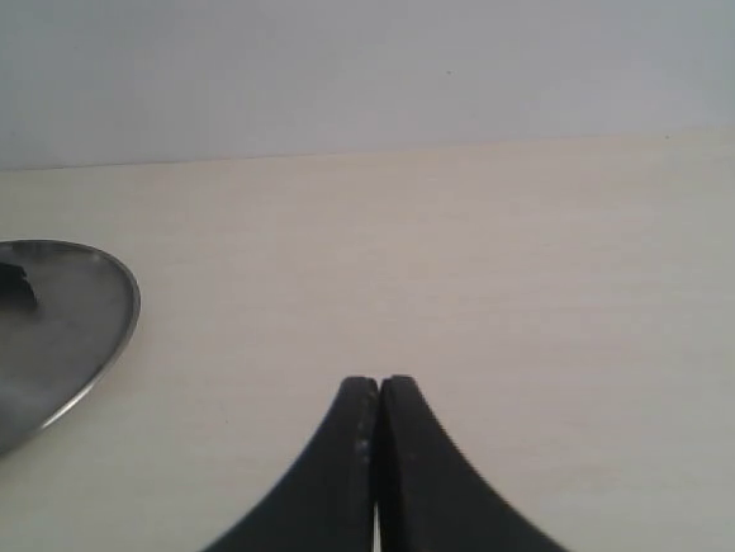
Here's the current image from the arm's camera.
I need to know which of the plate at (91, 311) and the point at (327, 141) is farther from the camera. The point at (327, 141) is further.
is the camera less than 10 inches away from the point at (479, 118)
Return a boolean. false
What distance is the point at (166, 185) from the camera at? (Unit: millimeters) 632 millimeters, roughly.
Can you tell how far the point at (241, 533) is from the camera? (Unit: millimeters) Approximately 70 millimeters.
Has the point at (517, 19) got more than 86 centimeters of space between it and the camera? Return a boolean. false
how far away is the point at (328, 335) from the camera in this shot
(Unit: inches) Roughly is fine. 17 inches from the camera.
